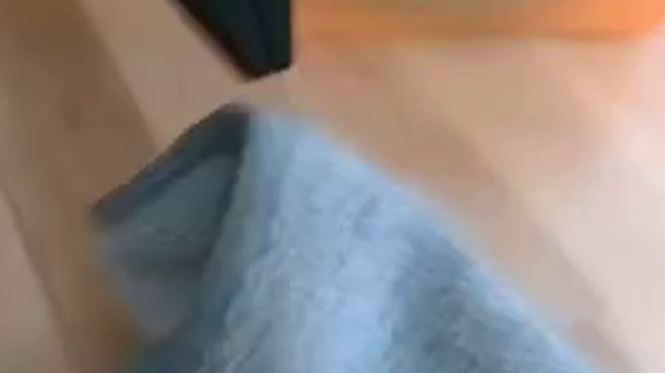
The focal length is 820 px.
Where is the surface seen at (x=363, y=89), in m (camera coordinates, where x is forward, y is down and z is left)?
(0.258, -0.029, -0.008)

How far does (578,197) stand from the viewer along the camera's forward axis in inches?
9.86

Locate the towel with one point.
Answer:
[295, 328]

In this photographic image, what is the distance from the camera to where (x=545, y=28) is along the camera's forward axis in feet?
0.968

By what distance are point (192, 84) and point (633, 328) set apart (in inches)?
5.34

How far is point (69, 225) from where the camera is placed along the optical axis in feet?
0.636

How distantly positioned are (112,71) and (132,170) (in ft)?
0.125

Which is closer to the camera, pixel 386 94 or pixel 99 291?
pixel 99 291

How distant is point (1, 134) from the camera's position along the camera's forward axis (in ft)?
0.678

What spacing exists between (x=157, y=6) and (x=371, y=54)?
69mm

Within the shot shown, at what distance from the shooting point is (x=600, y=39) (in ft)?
1.009

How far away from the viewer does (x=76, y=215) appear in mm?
197

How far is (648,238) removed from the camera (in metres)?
0.247

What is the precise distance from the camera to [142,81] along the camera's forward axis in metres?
0.235

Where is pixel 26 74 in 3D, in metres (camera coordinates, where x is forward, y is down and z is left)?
(0.224, -0.032, 0.086)

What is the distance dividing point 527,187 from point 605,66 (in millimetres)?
72
